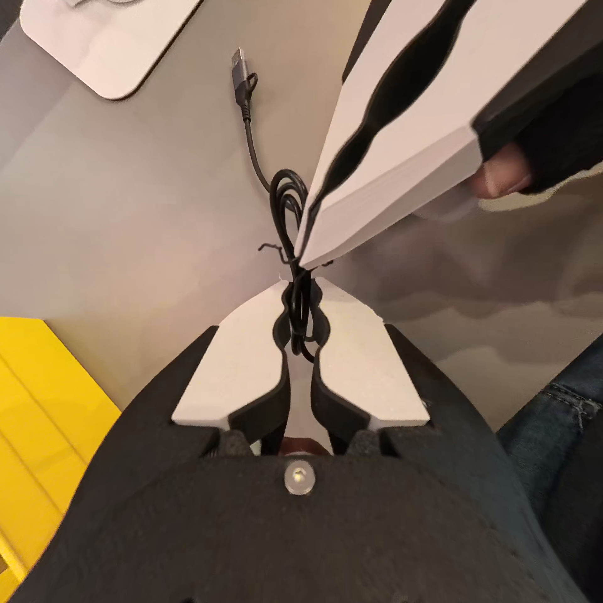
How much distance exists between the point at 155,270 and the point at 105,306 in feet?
0.189

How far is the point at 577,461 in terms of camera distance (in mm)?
167

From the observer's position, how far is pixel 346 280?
195 millimetres

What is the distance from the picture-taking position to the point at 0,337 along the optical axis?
0.627 ft

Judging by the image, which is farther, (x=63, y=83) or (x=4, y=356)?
(x=63, y=83)

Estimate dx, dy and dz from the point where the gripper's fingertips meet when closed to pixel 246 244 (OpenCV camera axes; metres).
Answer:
(-0.046, -0.037, 0.067)

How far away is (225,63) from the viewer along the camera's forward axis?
220 mm

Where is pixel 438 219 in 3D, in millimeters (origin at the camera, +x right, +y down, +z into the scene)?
(101, -61, 186)

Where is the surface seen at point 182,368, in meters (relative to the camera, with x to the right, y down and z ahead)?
(-0.036, 0.020, 0.076)

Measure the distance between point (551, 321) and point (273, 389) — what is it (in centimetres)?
20.4

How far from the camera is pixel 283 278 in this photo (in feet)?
0.667

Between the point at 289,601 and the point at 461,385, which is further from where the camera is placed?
the point at 461,385

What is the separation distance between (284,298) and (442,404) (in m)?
0.069

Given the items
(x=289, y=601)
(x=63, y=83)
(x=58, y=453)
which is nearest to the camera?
(x=289, y=601)

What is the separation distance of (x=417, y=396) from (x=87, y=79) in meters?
0.370

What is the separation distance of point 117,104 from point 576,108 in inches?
12.76

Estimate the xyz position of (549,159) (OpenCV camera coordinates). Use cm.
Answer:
(7.1, -4.1, 7.2)

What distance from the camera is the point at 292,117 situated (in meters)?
0.208

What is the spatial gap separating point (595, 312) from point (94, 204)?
404mm

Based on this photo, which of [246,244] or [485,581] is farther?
[246,244]

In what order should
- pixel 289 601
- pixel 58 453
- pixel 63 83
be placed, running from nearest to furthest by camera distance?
pixel 289 601 → pixel 58 453 → pixel 63 83

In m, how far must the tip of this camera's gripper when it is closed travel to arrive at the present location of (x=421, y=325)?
0.101

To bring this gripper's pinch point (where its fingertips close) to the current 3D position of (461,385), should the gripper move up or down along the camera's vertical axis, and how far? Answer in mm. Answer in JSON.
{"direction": "down", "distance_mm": 69}

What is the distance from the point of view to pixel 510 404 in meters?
0.173

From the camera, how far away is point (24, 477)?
0.136 meters

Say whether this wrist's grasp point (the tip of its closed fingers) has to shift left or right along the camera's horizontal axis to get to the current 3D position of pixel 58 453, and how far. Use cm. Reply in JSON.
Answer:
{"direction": "left", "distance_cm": 15.2}

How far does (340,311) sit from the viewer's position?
0.100m
